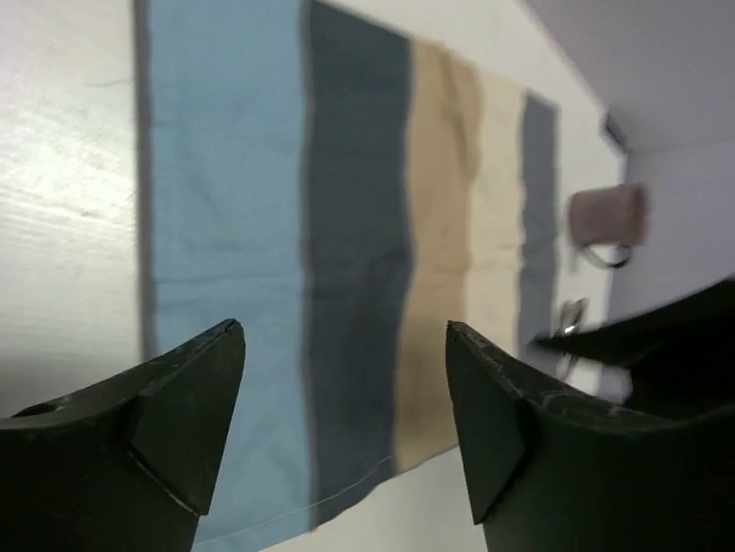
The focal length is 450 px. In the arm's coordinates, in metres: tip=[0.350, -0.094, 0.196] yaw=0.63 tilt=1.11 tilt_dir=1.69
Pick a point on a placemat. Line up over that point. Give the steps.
Placemat: at (343, 230)
Going straight down, the gripper lands at: (151, 310)
Offset right in the image ≈ 0.150 m
Offset up in the image ≈ 0.060 m
Image right, in the arm's axes = (cos(yaw), sin(yaw)) = (cos(0.63), sin(0.63)) = (0.808, 0.589)
Image up, in the arm's axes = (-sin(yaw), cos(yaw)) = (-0.589, 0.808)
Move = offset right × image right + offset up × image up = 0.150 × (0.808, 0.589) + 0.060 × (-0.589, 0.808) = (0.086, 0.137) m
Goal = tip + move = (0.350, -0.094) + (0.086, 0.137) = (0.436, 0.043) m
Distance to move = √(0.086² + 0.137²) = 0.162 m
Lined up already (within 0.02 m)? 0.162 ≥ 0.02, so no
